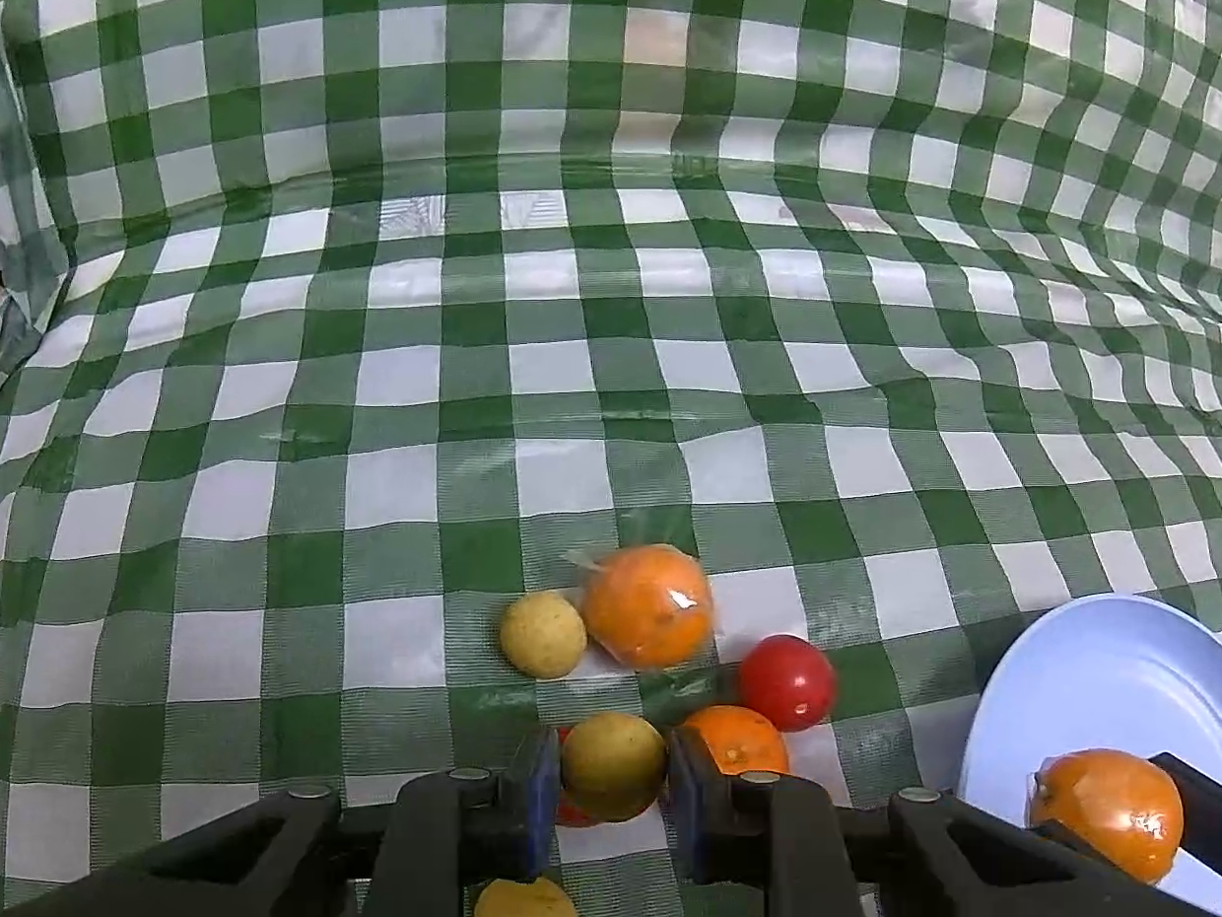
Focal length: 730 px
Q1. Were this image turned on its side counterclockwise, would the orange fruit near 1111,800 be shown above or below the small yellow fruit near 541,625?
A: below B: above
A1. B

Q2. Suppose a lens blur is added that grows stronger with distance from the camera. Which of the small yellow fruit near 541,625 or the orange fruit near 1111,800 would be less blurred?
A: the small yellow fruit B: the orange fruit
A2. B

Q3. Hit the orange fruit near 1111,800 sideways toward the nearest side edge of the frame. Which way is that, right or left?
A: left B: right
A3. B

